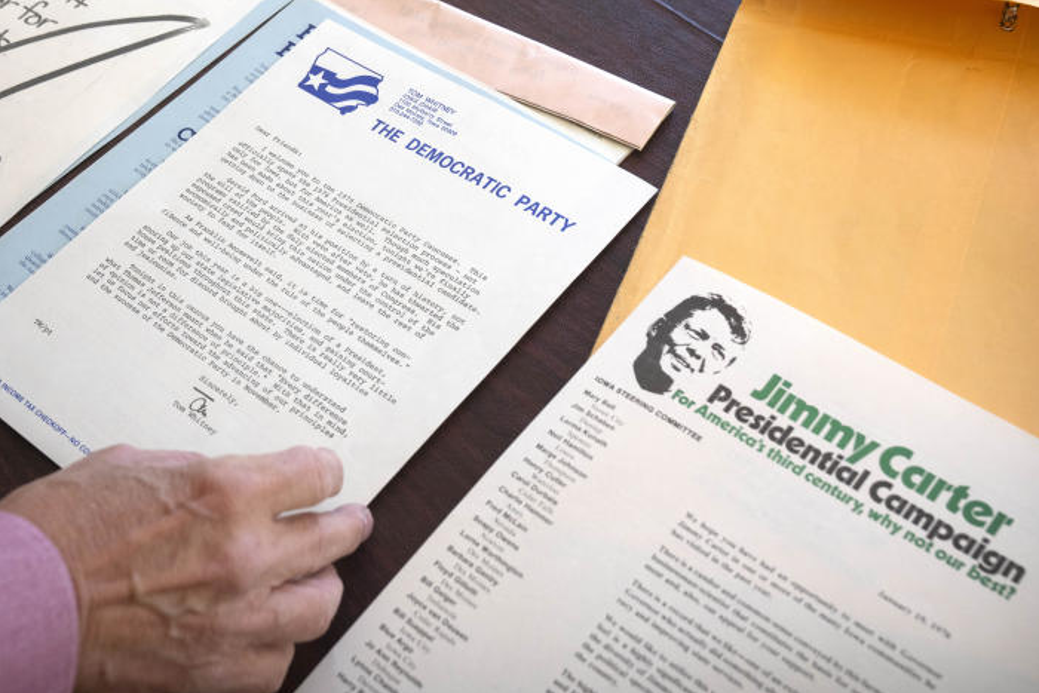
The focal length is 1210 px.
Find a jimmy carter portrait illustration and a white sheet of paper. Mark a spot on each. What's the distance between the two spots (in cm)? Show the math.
Jimmy carter portrait illustration: pixel (690, 343), depth ~ 52.0 cm
White sheet of paper: pixel (305, 270), depth ~ 55.5 cm
Offset in the image plane ~ 17.1 cm
Depth offset = 55.5 - 52.0 = 3.5 cm
Straight-line distance = sqrt(offset in the image plane**2 + depth offset**2) = sqrt(17.1**2 + 3.5**2) = 17.5 cm
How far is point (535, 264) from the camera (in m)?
0.549
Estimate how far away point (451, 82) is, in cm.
61.2
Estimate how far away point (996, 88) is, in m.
0.566
